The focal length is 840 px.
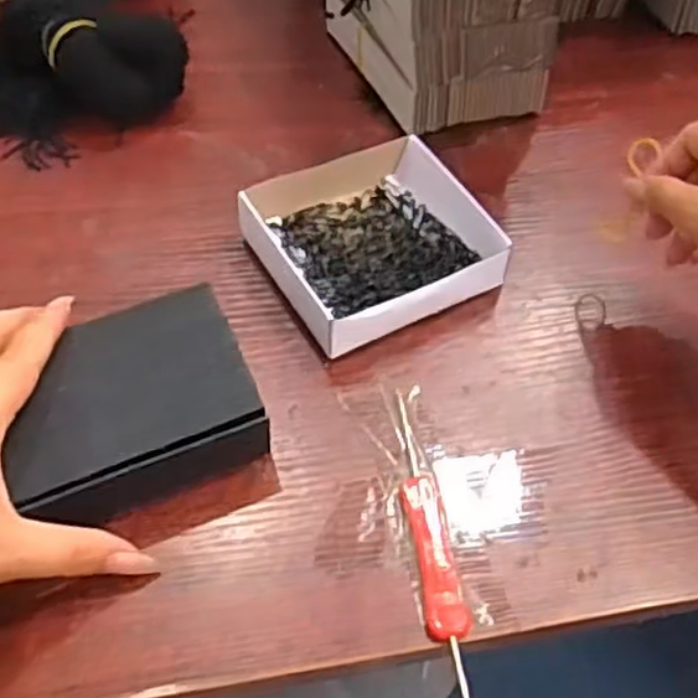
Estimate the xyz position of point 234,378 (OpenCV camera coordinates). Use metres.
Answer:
(-0.047, 0.012, 0.356)

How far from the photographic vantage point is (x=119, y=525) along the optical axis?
0.34 m

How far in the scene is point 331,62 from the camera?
54.9 centimetres

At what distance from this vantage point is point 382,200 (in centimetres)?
46.1

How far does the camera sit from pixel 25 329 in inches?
13.44

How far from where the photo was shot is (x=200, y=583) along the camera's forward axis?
33.0cm

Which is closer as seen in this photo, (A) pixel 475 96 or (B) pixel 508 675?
(A) pixel 475 96

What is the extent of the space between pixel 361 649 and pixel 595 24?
47.0 cm

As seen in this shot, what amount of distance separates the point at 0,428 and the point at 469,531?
18.0 cm

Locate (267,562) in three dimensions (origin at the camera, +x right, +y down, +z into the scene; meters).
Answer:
(-0.031, 0.083, 0.336)

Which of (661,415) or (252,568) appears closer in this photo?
(252,568)

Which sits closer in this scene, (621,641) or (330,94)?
(330,94)

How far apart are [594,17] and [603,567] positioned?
1.367ft

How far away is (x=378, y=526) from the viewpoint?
343 millimetres

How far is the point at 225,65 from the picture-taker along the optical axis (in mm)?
545

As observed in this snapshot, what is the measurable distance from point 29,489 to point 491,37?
32.8 centimetres

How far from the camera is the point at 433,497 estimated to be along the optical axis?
13.82 inches

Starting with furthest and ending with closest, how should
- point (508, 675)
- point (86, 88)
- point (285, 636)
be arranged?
point (508, 675) → point (86, 88) → point (285, 636)

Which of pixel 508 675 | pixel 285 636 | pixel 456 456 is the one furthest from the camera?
pixel 508 675

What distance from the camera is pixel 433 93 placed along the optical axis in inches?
18.78

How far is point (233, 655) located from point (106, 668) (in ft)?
0.14

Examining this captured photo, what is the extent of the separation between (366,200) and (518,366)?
132 millimetres

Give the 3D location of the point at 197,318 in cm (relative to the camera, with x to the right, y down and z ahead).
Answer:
(-6.4, -1.4, 36.7)
